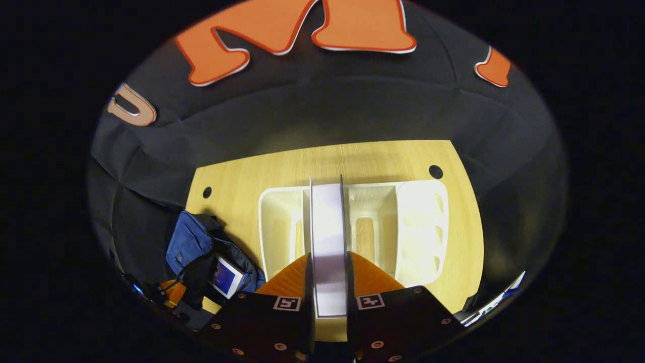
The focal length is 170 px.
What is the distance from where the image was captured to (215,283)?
1.068 feet

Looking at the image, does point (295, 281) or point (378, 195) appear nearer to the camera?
point (295, 281)

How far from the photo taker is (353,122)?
1.217ft

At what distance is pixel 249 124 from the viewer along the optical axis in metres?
0.34

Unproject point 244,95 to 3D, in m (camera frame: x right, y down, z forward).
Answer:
(-0.151, -0.195, 0.232)

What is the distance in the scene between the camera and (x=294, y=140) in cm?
45.6

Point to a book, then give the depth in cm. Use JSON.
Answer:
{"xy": [328, 237], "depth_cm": 14.1}

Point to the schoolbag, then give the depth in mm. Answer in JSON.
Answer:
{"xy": [201, 252], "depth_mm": 317}

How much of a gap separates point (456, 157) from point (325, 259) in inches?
23.93

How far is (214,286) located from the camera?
323mm

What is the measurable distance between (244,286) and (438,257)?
0.49 meters

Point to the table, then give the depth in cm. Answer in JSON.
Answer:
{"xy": [322, 161], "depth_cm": 49.7}

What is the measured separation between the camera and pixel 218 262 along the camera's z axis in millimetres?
343

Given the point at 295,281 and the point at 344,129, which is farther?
the point at 344,129

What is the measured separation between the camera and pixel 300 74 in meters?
0.20

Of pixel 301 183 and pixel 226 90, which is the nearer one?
pixel 226 90

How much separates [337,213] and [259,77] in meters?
0.27

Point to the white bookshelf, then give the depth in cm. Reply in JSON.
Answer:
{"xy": [418, 222], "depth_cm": 23.7}

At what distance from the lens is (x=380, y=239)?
35.4 centimetres

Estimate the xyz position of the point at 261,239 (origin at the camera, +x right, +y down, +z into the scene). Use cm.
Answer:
(-12.3, 12.1, 28.6)

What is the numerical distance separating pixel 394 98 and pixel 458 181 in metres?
0.38
